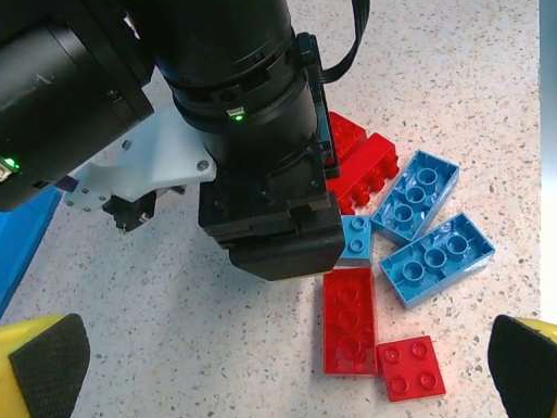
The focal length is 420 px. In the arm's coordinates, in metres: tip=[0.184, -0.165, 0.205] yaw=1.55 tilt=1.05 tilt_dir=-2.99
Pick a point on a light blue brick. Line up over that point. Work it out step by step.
Light blue brick: at (426, 185)
Where the gripper would land: (383, 404)
Offset right in the image: about 0.046 m
Offset up in the image: about 0.131 m
Image right, in the arm's axes = (cos(yaw), sin(yaw)) = (cos(1.55), sin(1.55)) = (0.021, 1.000)
Image up, in the arm's axes = (-sin(yaw), cos(yaw)) = (-1.000, 0.021)
Move = offset right * image right + offset up * image up = 0.046 * (0.021, 1.000) + 0.131 * (-1.000, 0.021) = (-0.130, 0.049) m
New position = tip + move = (0.184, -0.165) + (-0.130, 0.049) = (0.054, -0.116) m
Distance to move = sqrt((-0.130)^2 + 0.049^2) = 0.139 m
Lined up before moving (within 0.02 m)? 0.139 >= 0.02, so no
